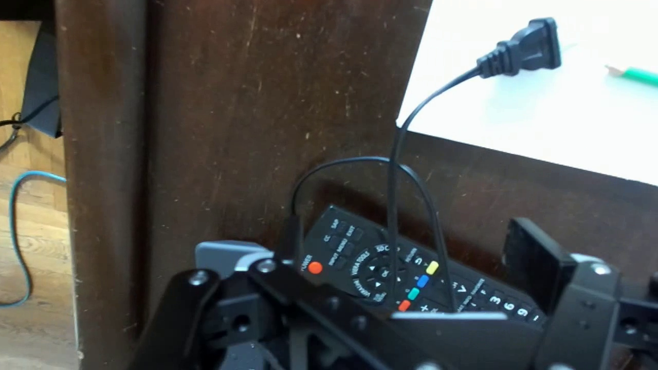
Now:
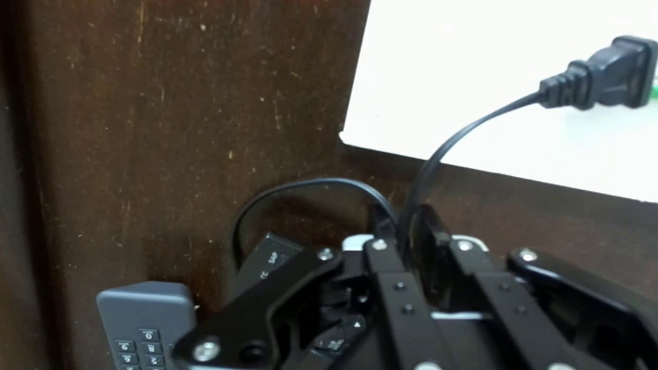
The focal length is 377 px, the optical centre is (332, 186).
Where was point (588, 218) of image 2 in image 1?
[584, 193]
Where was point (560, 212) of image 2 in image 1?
[562, 188]
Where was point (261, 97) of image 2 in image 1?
[337, 91]
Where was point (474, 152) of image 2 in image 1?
[498, 138]
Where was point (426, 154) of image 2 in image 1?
[461, 139]
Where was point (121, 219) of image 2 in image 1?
[212, 187]
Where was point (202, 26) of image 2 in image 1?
[298, 35]
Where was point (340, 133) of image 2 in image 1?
[395, 120]
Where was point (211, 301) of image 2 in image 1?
hidden
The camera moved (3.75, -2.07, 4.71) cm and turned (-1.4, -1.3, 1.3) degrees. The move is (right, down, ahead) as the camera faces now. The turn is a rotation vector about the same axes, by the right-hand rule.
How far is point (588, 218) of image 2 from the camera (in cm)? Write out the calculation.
Same point in image 1: (584, 193)
Lens distortion: small
Without the rotation = (584, 193) rotated by (1.4, 1.3, -1.3) degrees = (597, 178)
Disparity in y = 178 − 218 = -40 px
Pixels from centre = 178 − 186 = -8 px
Depth = (focal length × move down − pixels from centre × move ahead) / disparity = (377 × (-2.07) − (-8) × 4.71) / (-40) = (-780.39 − (-37.68)) / (-40) = -742.71 / (-40) = 18.6 cm
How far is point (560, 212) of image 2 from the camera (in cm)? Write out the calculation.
Same point in image 1: (562, 188)
Lens distortion: small
Without the rotation = (562, 188) rotated by (1.4, 1.3, -1.3) degrees = (574, 173)
Disparity in y = 173 − 212 = -39 px
Pixels from centre = 173 − 186 = -13 px
Depth = (focal length × move down − pixels from centre × move ahead) / disparity = (377 × (-2.07) − (-13) × 4.71) / (-39) = (-780.39 − (-61.23)) / (-39) = -719.16 / (-39) = 18.4 cm
